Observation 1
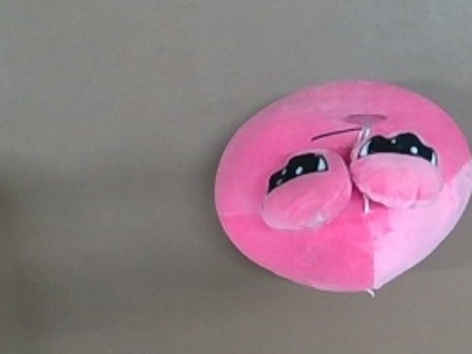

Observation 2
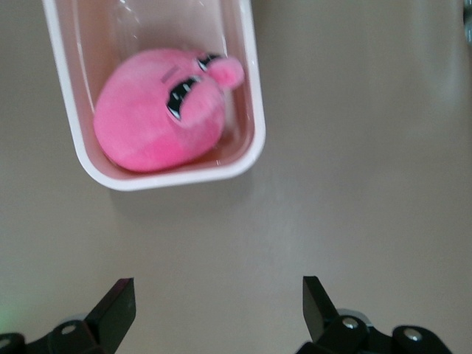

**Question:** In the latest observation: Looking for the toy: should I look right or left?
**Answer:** left

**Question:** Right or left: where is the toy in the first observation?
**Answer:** right

